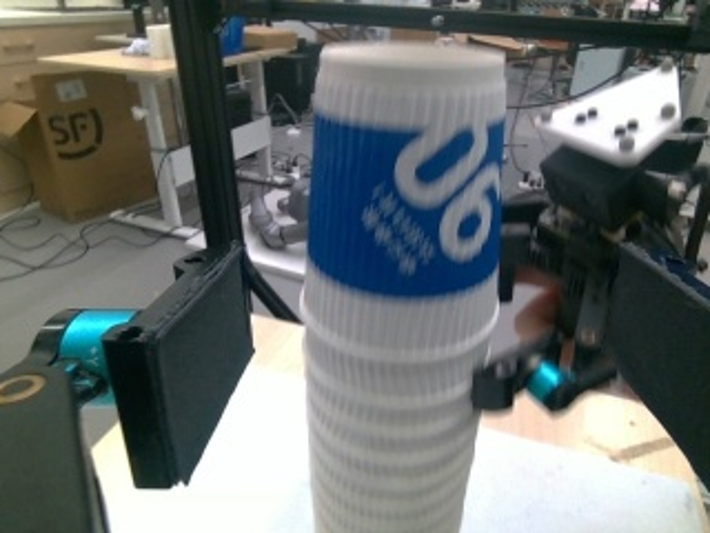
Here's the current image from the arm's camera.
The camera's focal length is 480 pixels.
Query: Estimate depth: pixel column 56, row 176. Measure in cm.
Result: 221.5 cm.
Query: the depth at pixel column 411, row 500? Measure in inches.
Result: 7.6 in.
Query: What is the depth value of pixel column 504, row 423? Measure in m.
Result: 0.518 m.
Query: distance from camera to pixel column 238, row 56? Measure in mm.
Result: 2139 mm.
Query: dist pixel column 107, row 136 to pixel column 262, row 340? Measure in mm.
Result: 2078 mm.
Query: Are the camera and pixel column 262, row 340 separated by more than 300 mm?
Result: Yes.
